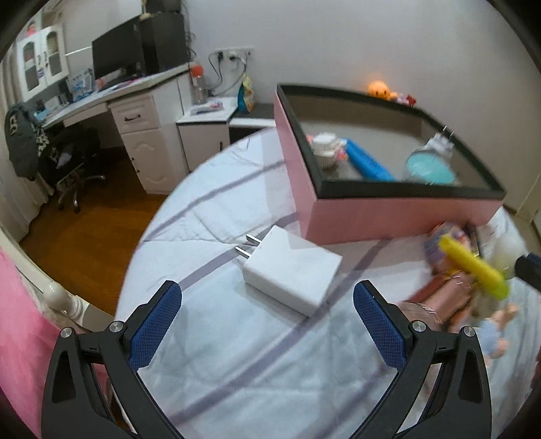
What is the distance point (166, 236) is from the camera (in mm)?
151

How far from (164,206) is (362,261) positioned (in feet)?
0.568

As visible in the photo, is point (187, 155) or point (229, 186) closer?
point (229, 186)

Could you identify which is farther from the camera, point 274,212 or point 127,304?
point 274,212

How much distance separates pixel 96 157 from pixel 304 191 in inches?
72.93

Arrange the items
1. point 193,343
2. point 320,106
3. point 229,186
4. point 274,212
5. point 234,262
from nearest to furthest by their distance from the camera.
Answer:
point 193,343 < point 234,262 < point 274,212 < point 229,186 < point 320,106

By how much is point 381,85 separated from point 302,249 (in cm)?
124.1

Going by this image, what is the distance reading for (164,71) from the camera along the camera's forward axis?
0.797 meters

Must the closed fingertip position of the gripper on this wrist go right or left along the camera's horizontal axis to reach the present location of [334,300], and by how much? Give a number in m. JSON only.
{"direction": "right", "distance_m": 0.044}

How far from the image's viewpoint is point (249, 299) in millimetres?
121

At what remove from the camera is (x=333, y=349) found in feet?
0.330

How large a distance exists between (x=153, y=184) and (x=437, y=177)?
4.447 feet

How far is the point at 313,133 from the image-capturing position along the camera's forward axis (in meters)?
0.257

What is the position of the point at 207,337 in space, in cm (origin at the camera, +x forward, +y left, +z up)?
(10.4, 3.4, -6.7)

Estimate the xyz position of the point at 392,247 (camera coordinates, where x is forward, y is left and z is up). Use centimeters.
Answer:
(14.7, -10.3, -2.0)

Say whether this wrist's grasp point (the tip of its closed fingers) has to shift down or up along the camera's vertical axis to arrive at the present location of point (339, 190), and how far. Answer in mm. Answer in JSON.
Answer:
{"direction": "up", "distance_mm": 52}

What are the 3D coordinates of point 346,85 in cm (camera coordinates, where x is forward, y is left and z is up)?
(101.9, -50.2, 84.4)

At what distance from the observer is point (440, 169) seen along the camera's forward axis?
158mm

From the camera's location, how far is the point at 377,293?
0.088m

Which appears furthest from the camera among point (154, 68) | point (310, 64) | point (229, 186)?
point (310, 64)

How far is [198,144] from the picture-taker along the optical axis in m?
1.088

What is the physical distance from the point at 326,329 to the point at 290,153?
0.148 metres

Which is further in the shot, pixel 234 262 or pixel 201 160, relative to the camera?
pixel 201 160

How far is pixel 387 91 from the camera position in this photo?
2.786ft

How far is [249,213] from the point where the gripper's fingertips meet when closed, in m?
0.057

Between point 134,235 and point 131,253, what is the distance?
0.386ft

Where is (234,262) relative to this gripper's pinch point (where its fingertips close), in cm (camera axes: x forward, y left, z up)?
(0.7, 2.1, 0.7)
